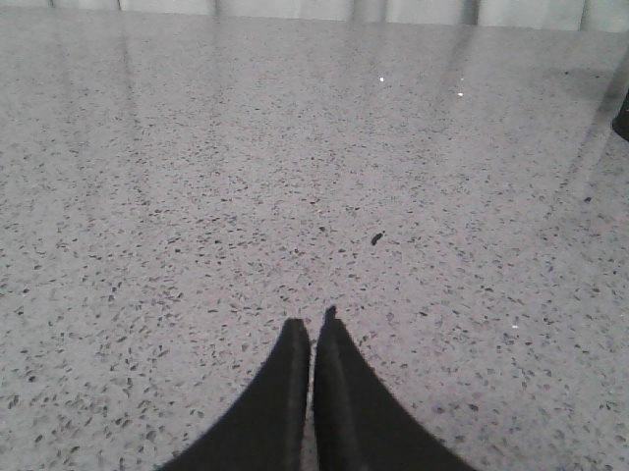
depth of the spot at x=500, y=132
Along the camera's viewing axis, the spot at x=500, y=132 is 13.2 in out.
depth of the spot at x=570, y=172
Along the camera's viewing axis, the spot at x=570, y=172 is 11.5 in out.
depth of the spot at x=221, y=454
Along the camera's viewing axis, the spot at x=221, y=454 is 2.5 in out.
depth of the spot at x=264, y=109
Along the camera's viewing axis, the spot at x=264, y=109 is 13.6 in out.
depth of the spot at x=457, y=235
Along the camera's viewing axis, the spot at x=457, y=235 is 9.1 in out.
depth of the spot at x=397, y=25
Along the camera's viewing axis, the spot at x=397, y=25 is 22.3 in out.
